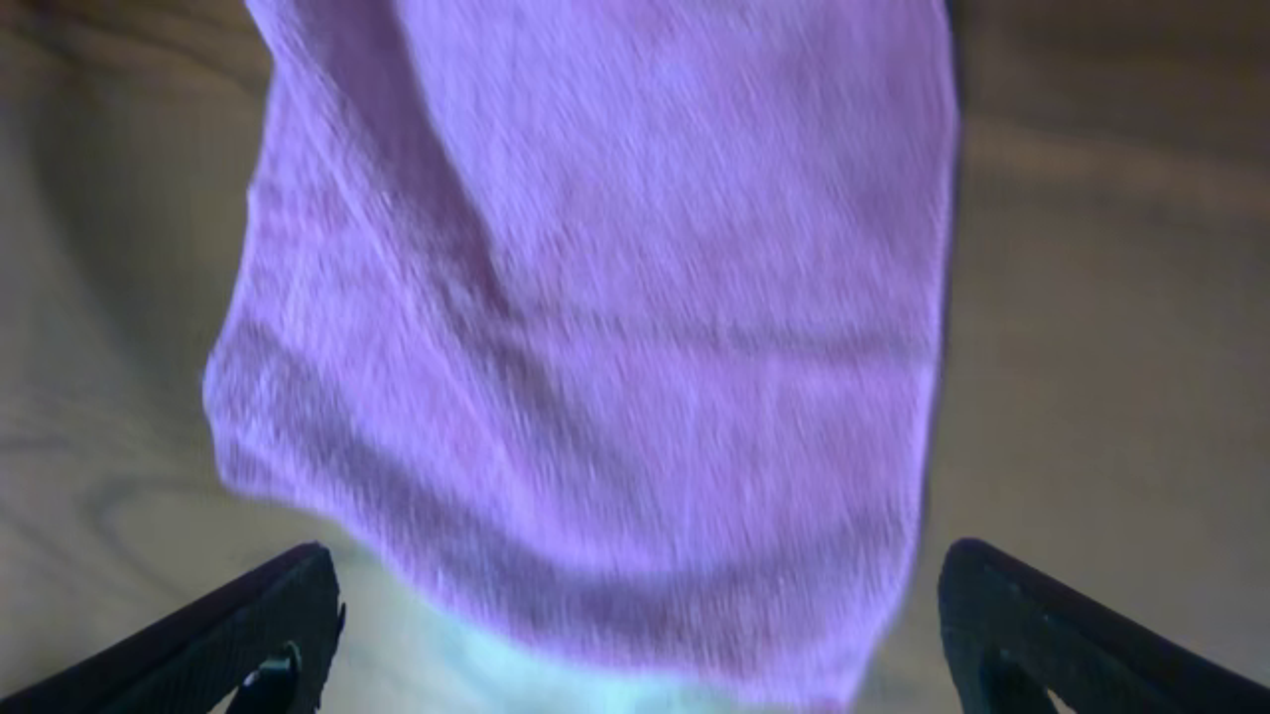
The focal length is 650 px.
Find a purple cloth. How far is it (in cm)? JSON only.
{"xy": [576, 365], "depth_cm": 25.2}
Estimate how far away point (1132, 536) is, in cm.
21.1
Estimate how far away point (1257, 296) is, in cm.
19.3
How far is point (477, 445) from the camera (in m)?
0.261
